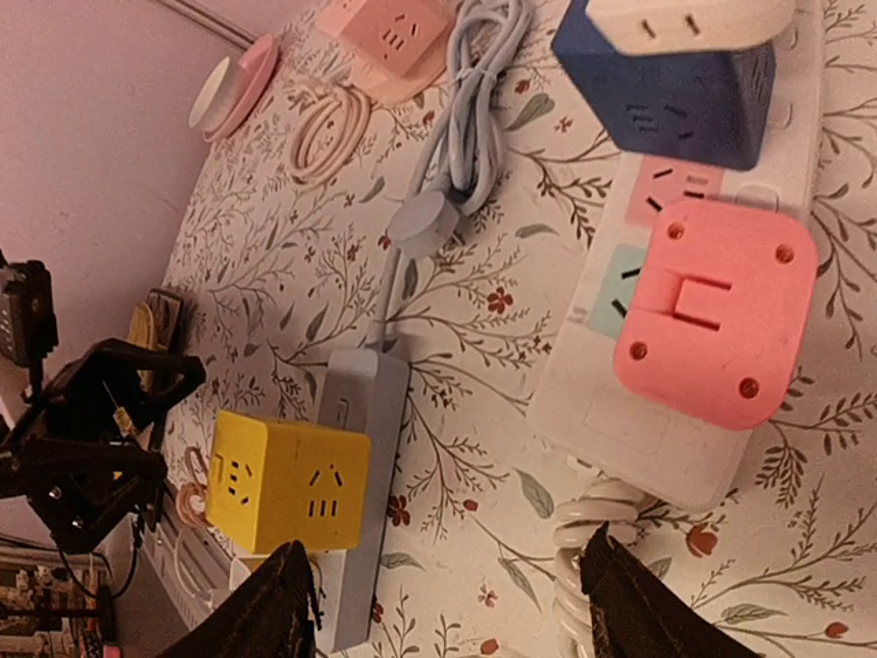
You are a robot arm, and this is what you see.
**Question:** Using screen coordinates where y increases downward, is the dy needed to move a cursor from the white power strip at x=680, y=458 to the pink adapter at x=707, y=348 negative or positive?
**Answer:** negative

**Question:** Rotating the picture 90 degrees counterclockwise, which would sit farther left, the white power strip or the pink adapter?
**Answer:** the pink adapter

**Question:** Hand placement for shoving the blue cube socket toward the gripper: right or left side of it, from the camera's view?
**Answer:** right

